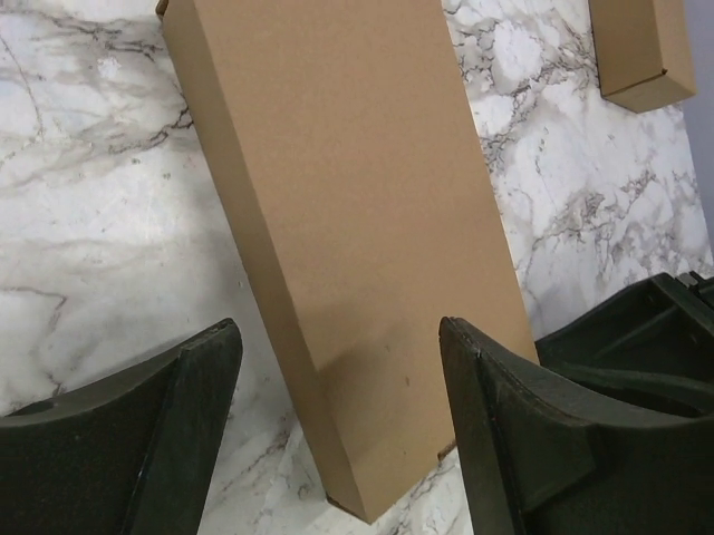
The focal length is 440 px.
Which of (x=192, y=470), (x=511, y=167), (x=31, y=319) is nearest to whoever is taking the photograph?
(x=192, y=470)

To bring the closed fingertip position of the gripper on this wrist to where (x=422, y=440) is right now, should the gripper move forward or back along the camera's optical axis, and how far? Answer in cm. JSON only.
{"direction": "forward", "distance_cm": 2.9}

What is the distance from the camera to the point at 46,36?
13.8 centimetres

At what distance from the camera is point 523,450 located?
0.078 metres

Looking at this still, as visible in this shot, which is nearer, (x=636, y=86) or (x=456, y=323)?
(x=456, y=323)

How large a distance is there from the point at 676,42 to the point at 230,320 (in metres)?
0.471

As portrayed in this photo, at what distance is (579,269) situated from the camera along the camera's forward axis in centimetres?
34.5

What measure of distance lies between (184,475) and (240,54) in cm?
12.7

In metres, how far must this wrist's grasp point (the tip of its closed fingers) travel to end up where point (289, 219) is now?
0.041

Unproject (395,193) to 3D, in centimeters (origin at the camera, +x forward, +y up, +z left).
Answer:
(18.1, 3.3, -1.4)

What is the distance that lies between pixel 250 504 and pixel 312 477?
2.8cm

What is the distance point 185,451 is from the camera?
10.2 centimetres

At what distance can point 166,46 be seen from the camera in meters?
0.161

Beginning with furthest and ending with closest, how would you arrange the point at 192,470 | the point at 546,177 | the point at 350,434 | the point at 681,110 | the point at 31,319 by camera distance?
the point at 681,110 > the point at 546,177 > the point at 350,434 > the point at 31,319 > the point at 192,470

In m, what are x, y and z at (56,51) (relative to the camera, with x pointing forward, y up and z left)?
(0.139, 0.071, 0.098)

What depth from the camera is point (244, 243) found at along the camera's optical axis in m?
0.164

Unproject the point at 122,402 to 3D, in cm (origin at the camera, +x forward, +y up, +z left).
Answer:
(7.8, -2.3, 4.3)

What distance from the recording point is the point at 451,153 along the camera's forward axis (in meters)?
0.206

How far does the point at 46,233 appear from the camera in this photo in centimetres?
13.3

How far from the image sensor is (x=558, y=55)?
35.7 centimetres

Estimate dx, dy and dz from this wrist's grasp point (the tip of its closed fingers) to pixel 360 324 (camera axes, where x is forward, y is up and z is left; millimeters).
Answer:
(15, -1, -7)

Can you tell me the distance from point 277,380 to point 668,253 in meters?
0.484

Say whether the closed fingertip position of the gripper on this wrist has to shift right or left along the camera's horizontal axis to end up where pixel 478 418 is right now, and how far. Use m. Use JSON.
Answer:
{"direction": "right", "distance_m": 0.036}

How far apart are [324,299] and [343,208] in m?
0.035

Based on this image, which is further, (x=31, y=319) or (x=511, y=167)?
(x=511, y=167)

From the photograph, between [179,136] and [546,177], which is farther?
[546,177]

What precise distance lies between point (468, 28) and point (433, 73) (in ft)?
0.352
